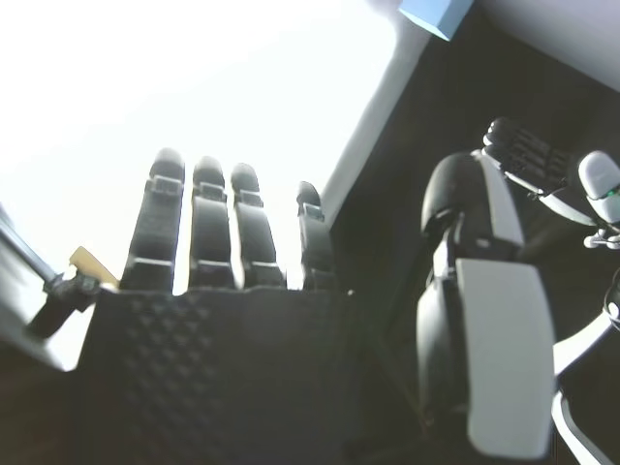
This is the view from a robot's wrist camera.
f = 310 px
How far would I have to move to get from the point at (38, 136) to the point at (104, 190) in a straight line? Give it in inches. It's about 4 inches.
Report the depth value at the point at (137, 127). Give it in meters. It's about 0.38 meters away.
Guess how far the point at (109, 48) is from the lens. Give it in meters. Its depth is about 0.31 meters.
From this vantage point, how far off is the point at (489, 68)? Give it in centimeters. Looks like 60 centimeters.
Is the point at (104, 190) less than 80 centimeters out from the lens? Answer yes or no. Yes.
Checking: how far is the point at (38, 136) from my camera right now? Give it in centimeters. Around 33 centimeters.
